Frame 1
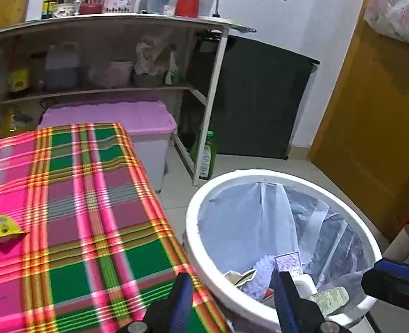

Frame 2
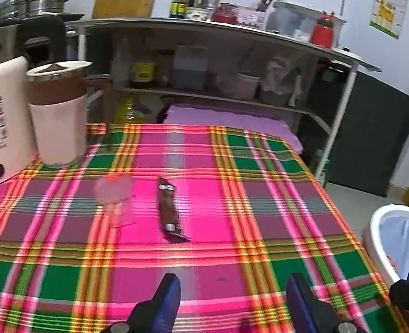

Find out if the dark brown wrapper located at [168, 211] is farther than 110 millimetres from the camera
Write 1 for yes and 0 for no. 1
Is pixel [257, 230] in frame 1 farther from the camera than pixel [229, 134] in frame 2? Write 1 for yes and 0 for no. 0
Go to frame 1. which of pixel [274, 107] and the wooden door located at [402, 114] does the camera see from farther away Pixel [274, 107]
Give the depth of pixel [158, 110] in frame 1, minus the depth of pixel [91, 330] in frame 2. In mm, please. 887 millimetres
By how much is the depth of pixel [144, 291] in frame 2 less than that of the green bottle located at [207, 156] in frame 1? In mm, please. 968 millimetres
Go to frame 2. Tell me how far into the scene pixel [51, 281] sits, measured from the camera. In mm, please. 171 millimetres
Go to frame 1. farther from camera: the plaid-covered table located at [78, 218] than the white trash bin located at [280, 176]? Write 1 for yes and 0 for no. 0
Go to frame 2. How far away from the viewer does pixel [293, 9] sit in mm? 896 millimetres
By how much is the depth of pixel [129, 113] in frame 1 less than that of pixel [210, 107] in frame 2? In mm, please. 204 millimetres
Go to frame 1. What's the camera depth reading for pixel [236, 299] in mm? 181 millimetres
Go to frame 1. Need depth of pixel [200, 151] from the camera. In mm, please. 1082 millimetres
